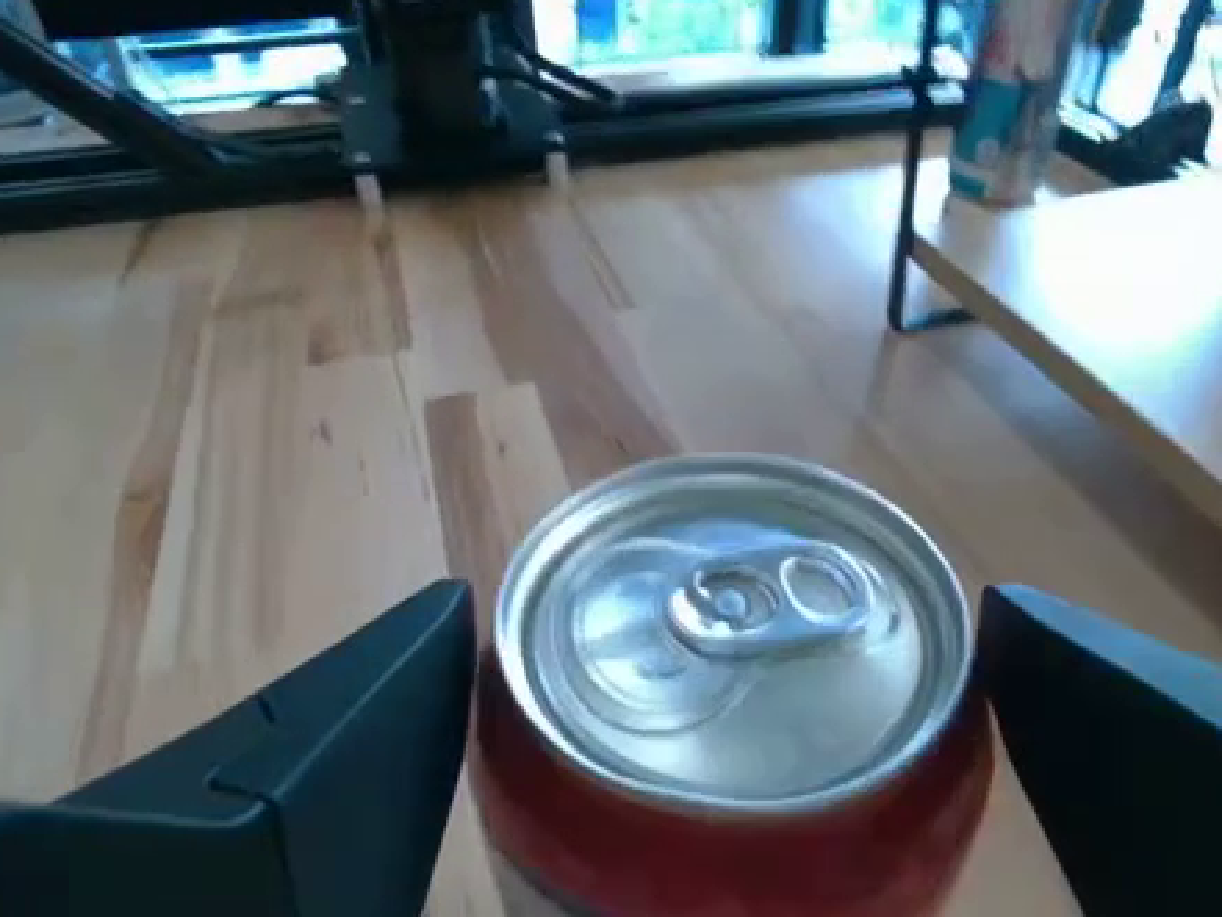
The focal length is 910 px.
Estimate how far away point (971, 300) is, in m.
0.339
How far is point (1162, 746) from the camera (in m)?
0.074
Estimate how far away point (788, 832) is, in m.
0.085
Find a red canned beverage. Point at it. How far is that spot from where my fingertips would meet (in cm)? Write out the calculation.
Where the fingertips would meet: pixel (747, 619), depth: about 10.9 cm
Red canned beverage: pixel (730, 763), depth: about 8.9 cm
Forward = object depth - fingertip depth = 8.9 - 10.9 = -2.0 cm
Right of the fingertips: about -0.4 cm
Down from the fingertips: about 1.1 cm
Total distance = sqrt(forward^2 + right^2 + down^2) = sqrt((-2.0)^2 + (-0.4)^2 + 1.1^2) = 2.3 cm
